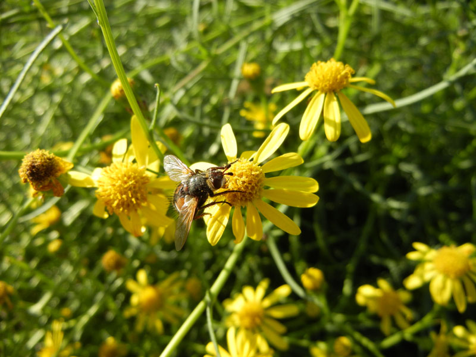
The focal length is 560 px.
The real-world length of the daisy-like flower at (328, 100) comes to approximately 2.2 centimeters.
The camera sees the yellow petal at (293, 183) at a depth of 9.4 centimeters.
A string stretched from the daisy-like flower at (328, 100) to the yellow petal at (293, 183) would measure 1.8 centimeters.
